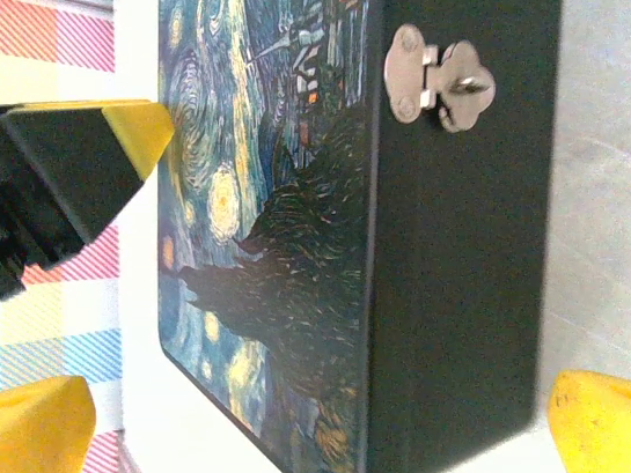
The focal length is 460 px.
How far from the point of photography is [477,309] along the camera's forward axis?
130 millimetres

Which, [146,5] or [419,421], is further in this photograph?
[146,5]

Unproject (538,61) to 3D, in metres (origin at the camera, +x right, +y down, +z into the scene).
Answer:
(0.069, -0.054, 0.139)

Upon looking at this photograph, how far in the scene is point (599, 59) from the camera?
0.475 feet

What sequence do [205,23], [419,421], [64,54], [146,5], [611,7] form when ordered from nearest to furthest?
[419,421]
[611,7]
[205,23]
[146,5]
[64,54]

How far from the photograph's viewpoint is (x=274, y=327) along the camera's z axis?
0.464 ft

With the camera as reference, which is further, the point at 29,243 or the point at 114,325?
the point at 114,325

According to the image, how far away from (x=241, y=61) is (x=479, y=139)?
0.082 meters

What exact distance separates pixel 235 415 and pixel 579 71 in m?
0.172

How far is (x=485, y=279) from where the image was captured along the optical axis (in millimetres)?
131

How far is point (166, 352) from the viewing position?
0.243m

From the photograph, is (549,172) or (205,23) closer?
(549,172)

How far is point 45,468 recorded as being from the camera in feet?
0.263

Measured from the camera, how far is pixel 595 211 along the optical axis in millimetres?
148

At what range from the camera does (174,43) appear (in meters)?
0.212

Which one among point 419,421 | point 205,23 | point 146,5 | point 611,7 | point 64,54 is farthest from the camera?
point 64,54

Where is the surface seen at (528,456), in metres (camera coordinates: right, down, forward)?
(0.079, 0.082, 0.171)

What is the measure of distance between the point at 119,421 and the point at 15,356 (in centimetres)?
20.4

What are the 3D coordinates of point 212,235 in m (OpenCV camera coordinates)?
(-0.041, 0.000, 0.180)

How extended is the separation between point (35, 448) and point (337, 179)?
8.0 centimetres

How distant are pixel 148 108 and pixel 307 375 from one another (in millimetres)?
143

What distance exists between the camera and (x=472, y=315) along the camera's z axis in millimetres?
129

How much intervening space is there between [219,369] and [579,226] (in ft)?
0.468
